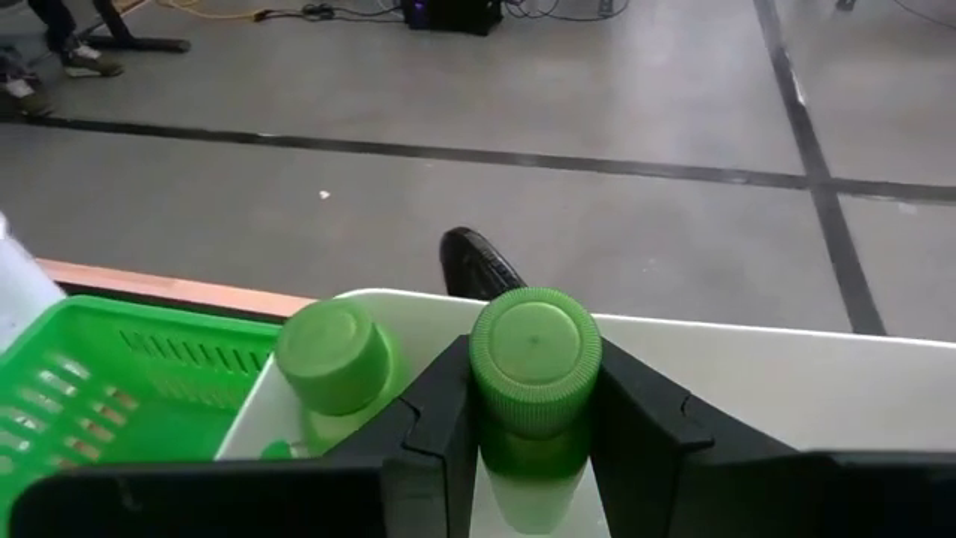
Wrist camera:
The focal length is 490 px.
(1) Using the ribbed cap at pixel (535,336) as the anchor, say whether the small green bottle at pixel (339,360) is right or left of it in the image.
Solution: left
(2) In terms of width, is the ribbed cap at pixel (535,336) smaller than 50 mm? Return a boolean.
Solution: true
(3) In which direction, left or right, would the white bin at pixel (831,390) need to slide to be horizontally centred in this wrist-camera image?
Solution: left
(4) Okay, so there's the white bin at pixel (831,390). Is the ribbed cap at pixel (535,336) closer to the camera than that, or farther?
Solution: closer
